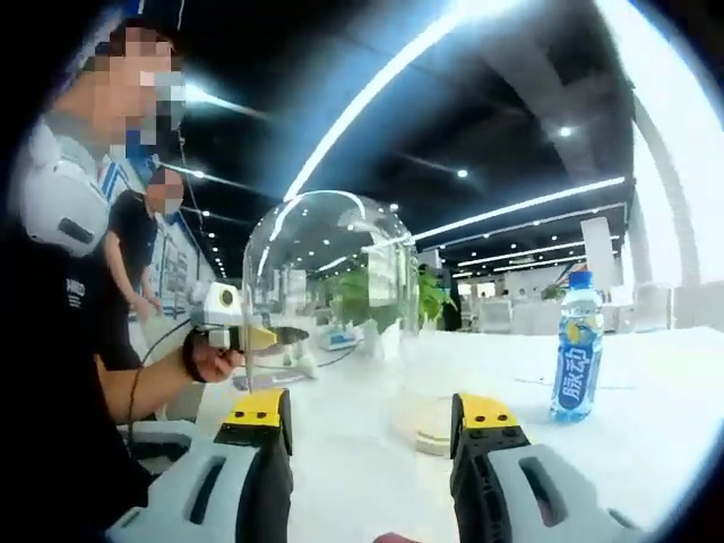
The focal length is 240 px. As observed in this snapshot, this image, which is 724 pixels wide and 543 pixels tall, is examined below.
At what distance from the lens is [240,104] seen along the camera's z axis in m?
1.748

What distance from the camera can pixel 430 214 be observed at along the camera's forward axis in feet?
14.138

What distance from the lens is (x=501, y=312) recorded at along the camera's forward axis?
2.619 meters

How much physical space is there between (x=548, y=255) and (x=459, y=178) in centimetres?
308.0

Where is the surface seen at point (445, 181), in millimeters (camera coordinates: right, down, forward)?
(1129, -1507, 3382)

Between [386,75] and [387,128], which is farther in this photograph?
[387,128]

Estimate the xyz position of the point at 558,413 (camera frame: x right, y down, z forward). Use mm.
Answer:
(251, 182, 211)

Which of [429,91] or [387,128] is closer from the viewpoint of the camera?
[429,91]

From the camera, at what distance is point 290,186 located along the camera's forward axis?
3.344 metres

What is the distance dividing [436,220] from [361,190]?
1650mm

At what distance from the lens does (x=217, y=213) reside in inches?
152.20

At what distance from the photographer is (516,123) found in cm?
203.7

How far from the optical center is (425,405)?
0.328 meters

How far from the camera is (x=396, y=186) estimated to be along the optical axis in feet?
11.673

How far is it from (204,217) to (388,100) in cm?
410.3

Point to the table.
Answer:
(634,441)

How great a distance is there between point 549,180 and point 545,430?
13.709ft

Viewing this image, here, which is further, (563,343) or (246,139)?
(246,139)
